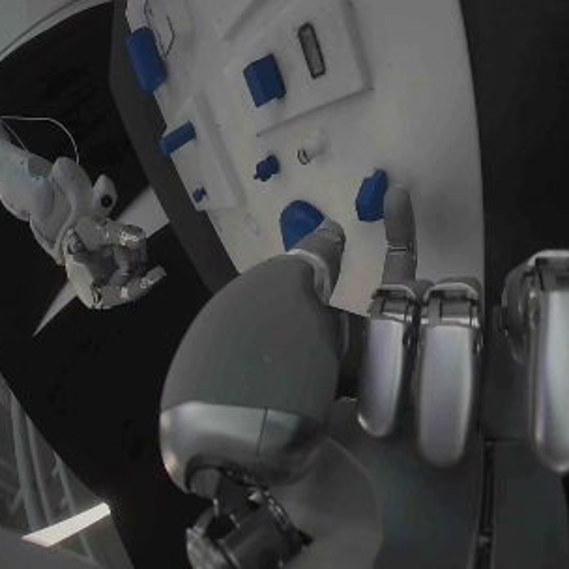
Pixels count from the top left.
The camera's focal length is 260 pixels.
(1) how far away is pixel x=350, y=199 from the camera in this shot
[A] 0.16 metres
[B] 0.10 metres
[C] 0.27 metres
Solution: A
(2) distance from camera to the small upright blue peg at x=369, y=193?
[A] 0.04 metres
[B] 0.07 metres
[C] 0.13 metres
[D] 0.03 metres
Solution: C
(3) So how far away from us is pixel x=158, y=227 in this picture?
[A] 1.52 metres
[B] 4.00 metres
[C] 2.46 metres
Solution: A
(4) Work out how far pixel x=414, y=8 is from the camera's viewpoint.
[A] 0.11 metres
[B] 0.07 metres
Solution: B
